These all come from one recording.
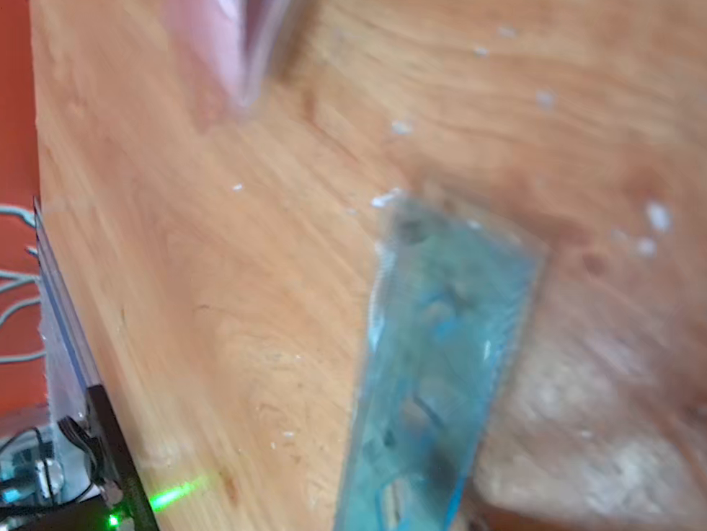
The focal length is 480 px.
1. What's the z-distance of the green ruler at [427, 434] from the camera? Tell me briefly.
10.1 cm.
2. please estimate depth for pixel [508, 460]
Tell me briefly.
It's 8.5 cm away.
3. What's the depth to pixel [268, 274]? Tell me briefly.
The camera is 14.6 cm from pixel [268, 274].
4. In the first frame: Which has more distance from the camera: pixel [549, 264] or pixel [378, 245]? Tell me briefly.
Pixel [378, 245] is more distant.
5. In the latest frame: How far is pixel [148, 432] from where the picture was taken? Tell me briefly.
Maybe 27.5 cm.
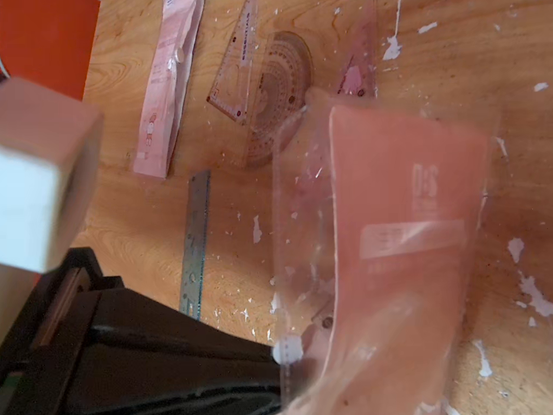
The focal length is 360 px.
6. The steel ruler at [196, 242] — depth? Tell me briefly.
About 32.4 cm.
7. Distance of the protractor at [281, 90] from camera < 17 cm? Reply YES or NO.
NO
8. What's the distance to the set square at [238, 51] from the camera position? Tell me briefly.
Somewhere near 32.8 cm.
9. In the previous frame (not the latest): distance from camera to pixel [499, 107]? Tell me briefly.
Approximately 7.9 cm.
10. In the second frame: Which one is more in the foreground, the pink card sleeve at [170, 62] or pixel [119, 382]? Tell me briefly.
Pixel [119, 382] is nearer the lens.
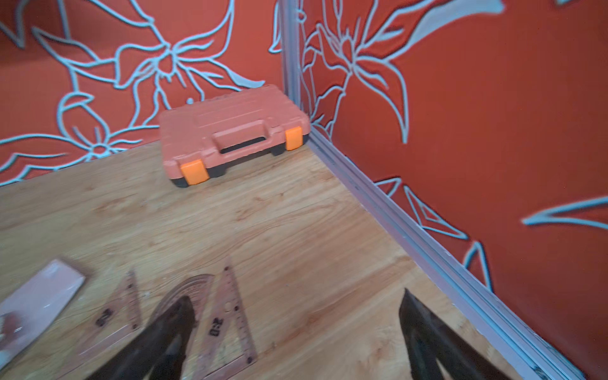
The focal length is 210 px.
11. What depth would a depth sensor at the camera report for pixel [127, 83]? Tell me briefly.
It's 43.7 cm away.
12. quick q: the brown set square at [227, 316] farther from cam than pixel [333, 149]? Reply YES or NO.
NO
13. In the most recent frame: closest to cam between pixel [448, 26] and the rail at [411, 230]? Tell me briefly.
Looks like pixel [448, 26].
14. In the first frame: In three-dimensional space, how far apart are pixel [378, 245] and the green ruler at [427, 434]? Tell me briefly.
That's roughly 3.9 cm.
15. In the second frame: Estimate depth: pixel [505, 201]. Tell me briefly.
It's roughly 15.9 cm from the lens.
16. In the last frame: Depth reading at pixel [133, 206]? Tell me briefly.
Its depth is about 35.3 cm.
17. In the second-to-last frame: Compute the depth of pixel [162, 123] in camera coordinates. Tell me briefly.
38.3 cm or so.
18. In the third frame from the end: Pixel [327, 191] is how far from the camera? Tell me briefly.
Around 11.8 cm.
